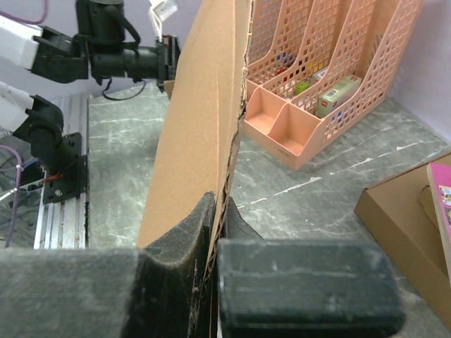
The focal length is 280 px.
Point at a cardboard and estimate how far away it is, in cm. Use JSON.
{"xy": [389, 209], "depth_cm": 39.9}
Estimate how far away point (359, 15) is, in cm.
53.5
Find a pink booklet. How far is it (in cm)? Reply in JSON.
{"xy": [439, 172], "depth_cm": 38.3}
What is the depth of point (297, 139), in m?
0.580
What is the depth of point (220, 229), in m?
0.095
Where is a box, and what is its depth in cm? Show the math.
Location: (345, 88)
Endpoints: (316, 111), (359, 78)
Span in pixels = sqrt((359 - 316)^2 + (111 - 78)^2) = 54 px
Physical span ≈ 12.4 cm
Depth = focal length * physical span / span in pixels = 280 * 12.4 / 54 = 64.3 cm
